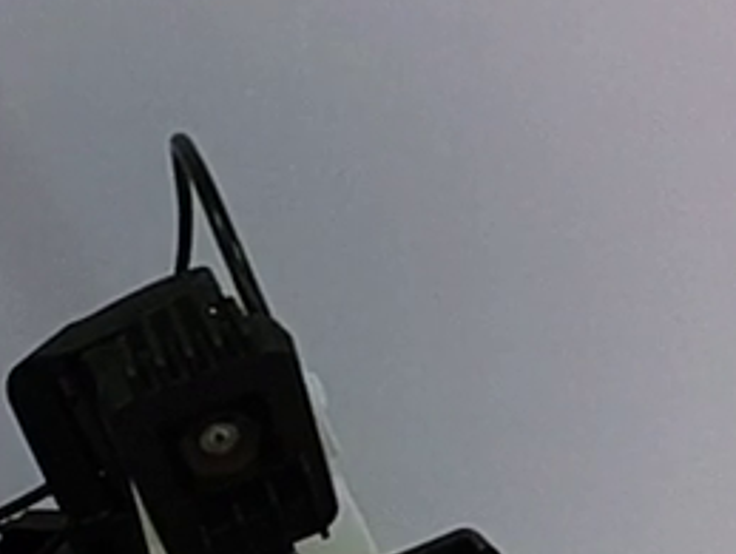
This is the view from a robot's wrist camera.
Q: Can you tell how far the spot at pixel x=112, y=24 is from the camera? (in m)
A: 0.475
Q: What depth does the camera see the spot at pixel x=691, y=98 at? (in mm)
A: 490
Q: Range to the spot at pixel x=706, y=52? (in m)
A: 0.483
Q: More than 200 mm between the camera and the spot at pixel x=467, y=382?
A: Yes
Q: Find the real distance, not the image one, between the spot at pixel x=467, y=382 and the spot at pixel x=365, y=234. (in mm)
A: 102
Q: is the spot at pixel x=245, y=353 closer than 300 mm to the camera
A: Yes
